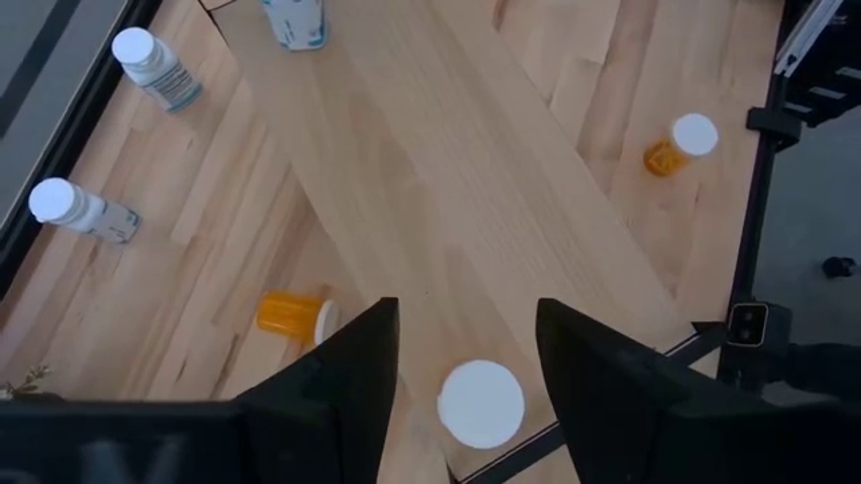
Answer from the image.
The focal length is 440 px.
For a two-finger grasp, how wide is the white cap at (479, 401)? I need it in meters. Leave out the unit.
0.045
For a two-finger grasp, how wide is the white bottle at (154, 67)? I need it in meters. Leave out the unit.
0.046
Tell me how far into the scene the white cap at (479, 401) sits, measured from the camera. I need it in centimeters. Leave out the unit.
23.1
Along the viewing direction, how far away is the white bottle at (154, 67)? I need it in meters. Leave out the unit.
0.427
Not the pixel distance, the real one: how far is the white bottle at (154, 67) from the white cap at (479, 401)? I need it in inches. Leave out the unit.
17.4
